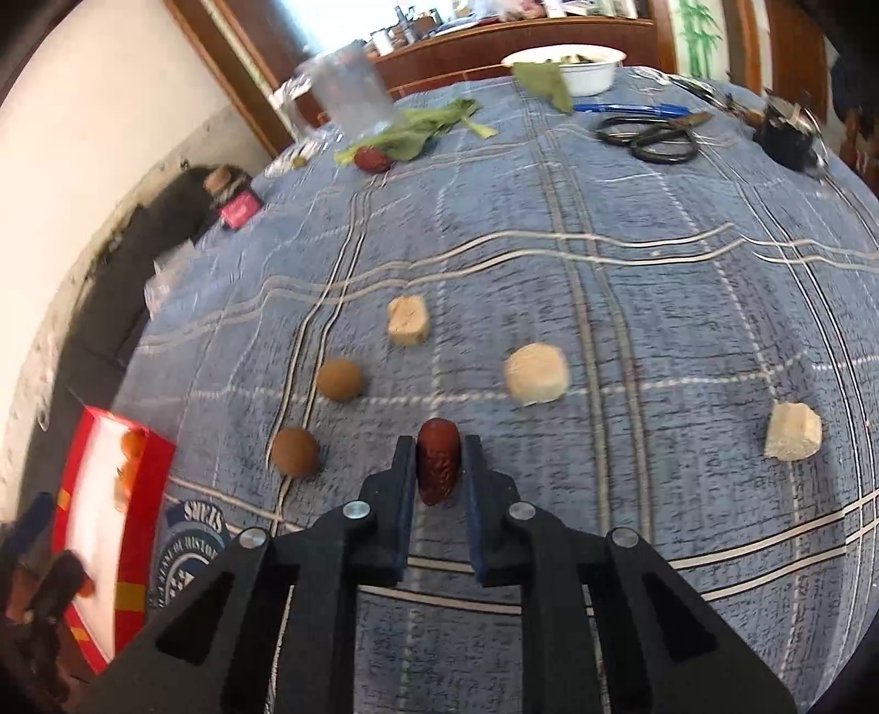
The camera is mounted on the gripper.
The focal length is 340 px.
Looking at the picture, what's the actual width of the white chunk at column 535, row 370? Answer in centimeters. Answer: Just about 2.5 centimeters.
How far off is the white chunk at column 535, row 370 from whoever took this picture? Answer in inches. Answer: Roughly 4.9 inches from the viewpoint.
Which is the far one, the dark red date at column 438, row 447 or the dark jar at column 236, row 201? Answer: That's the dark jar.
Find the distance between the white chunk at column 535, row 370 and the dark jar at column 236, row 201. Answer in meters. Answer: Around 0.429 meters, point to point.
